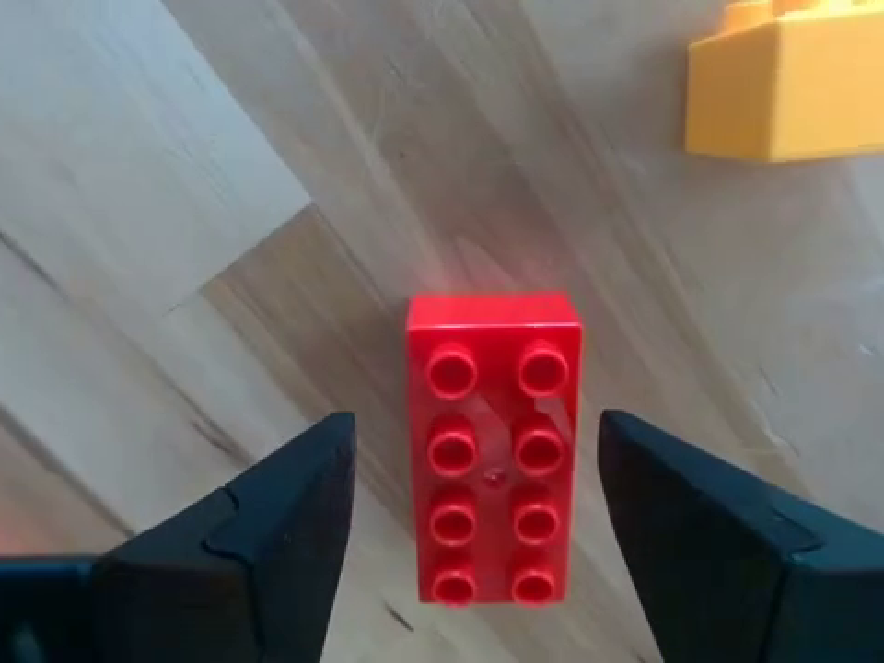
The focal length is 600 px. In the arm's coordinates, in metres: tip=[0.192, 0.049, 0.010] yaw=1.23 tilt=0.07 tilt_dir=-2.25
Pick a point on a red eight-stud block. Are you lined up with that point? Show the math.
Red eight-stud block: at (494, 472)
Spot straight below the gripper: (486, 432)
Offset right in the image ≈ 0.002 m
Offset up in the image ≈ -0.008 m
Image right, in the arm's axes = (cos(yaw), sin(yaw)) = (cos(1.23), sin(1.23)) = (0.334, 0.942)
Image up, in the arm's axes = (-sin(yaw), cos(yaw)) = (-0.942, 0.334)
Move = offset right × image right + offset up × image up = 0.002 × (0.334, 0.942) + (-0.008) × (-0.942, 0.334) = (0.008, -0.001) m
New position = tip + move = (0.192, 0.049) + (0.008, -0.001) = (0.200, 0.048) m
Distance to move = √(0.008² + (-0.001)²) = 0.008 m
Lined up (within 0.02 m)? 0.008 < 0.02, so yes
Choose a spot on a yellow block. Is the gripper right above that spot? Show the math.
Yellow block: at (838, 76)
Spot straight below the gripper: (486, 432)
Offset right in the image ≈ 0.045 m
Offset up in the image ≈ 0.061 m
Image right, in the arm's axes = (cos(yaw), sin(yaw)) = (cos(1.23), sin(1.23)) = (0.334, 0.942)
Image up, in the arm's axes = (-sin(yaw), cos(yaw)) = (-0.942, 0.334)
Move = offset right × image right + offset up × image up = 0.045 × (0.334, 0.942) + 0.061 × (-0.942, 0.334) = (-0.042, 0.063) m
New position = tip + move = (0.192, 0.049) + (-0.042, 0.063) = (0.150, 0.112) m
Distance to move = √((-0.042)² + 0.063²) = 0.076 m
Lined up (within 0.02 m)? 0.076 ≥ 0.02, so no
